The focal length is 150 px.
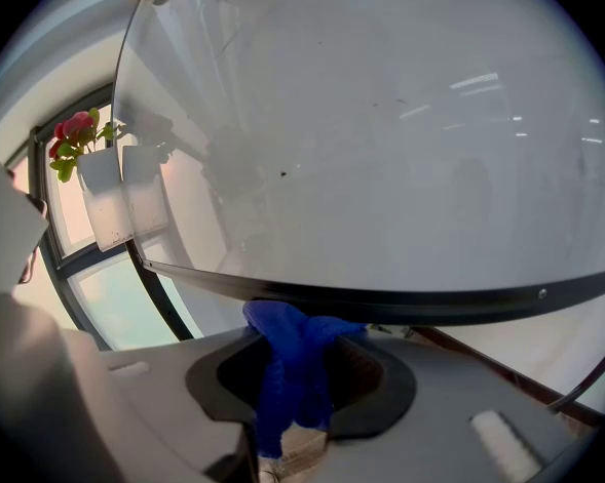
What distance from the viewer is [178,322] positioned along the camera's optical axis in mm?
315

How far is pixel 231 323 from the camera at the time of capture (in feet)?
1.887

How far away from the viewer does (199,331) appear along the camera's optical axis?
507 millimetres

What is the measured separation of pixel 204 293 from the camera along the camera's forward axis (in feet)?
1.618

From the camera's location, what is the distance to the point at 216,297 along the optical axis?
51.7 cm

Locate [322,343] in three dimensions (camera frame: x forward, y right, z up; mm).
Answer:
(85, 12, -63)

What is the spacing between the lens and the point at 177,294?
1.434ft

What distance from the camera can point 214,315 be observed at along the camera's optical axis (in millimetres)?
527

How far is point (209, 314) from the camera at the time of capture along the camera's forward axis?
51.6 centimetres

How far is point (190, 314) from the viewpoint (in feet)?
1.556
